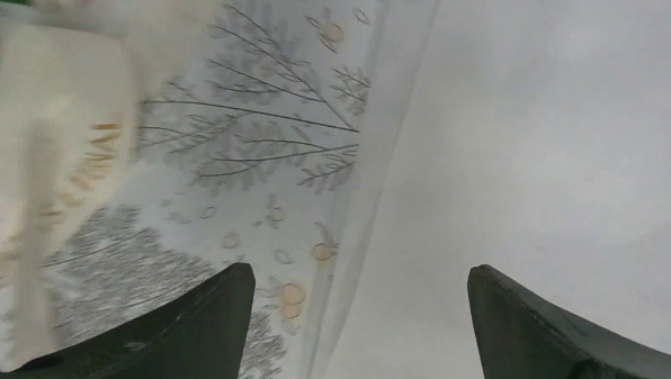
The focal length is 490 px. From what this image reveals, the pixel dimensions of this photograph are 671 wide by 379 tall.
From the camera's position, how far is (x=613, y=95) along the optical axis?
0.218m

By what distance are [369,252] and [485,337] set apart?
0.095 meters

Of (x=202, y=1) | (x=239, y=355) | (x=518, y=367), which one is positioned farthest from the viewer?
(x=202, y=1)

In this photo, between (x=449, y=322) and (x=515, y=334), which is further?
(x=449, y=322)

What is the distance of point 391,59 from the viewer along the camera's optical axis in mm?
215

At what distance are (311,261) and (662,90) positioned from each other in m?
0.181

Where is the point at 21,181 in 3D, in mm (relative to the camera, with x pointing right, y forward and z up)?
(-131, 210, 3)

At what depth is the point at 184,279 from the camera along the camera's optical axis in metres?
0.218

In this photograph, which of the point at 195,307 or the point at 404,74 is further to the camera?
the point at 404,74

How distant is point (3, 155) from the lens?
20.8 cm

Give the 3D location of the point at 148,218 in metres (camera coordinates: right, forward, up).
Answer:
(-0.081, 0.215, -0.013)

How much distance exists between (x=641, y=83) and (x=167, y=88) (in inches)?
8.32

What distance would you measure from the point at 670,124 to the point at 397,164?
0.433 feet

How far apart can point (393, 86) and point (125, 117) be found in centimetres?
11.5

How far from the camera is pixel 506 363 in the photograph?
11.0cm

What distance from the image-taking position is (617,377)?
63 mm

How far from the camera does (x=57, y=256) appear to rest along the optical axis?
21.4 cm

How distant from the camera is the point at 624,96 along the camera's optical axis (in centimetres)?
21.8

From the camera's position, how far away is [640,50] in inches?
8.48

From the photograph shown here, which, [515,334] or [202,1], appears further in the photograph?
[202,1]

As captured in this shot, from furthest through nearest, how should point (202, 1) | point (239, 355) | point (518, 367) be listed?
1. point (202, 1)
2. point (239, 355)
3. point (518, 367)

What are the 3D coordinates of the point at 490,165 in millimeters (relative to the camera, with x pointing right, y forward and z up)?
(71, 220, 11)

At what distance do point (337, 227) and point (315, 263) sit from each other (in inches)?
0.75
